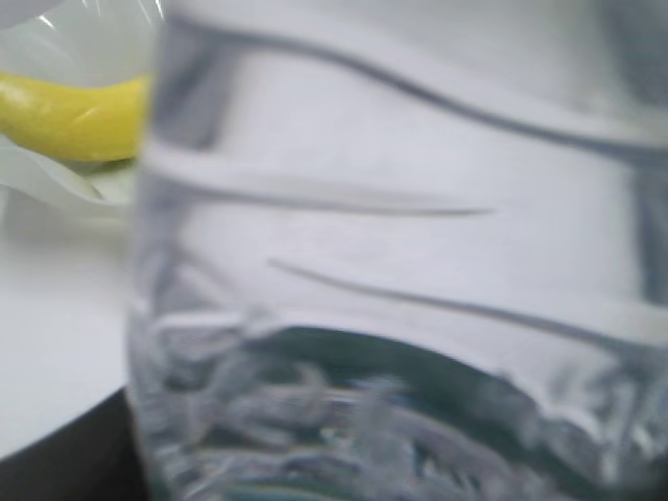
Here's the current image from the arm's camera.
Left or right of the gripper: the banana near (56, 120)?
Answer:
left
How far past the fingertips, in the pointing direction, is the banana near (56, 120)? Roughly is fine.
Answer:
14 cm
